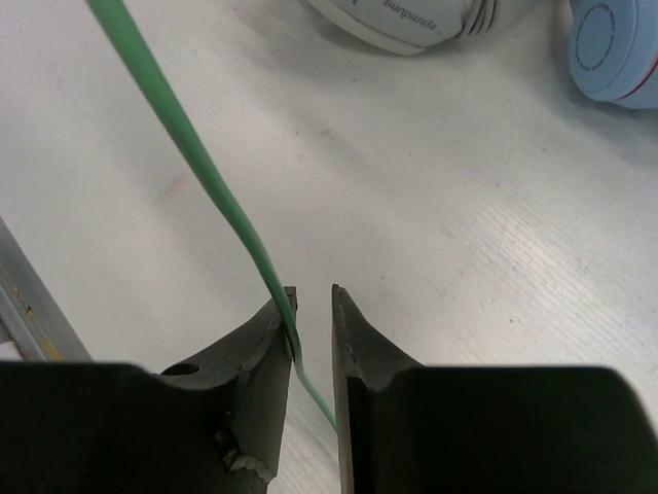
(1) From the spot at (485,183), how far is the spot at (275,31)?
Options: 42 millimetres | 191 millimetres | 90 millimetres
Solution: 191 millimetres
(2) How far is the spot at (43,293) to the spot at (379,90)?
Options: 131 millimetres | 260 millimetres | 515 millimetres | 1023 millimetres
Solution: 260 millimetres
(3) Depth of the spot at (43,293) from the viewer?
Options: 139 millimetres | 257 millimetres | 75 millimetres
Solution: 257 millimetres
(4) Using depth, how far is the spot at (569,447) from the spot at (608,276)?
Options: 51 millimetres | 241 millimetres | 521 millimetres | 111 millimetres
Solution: 241 millimetres
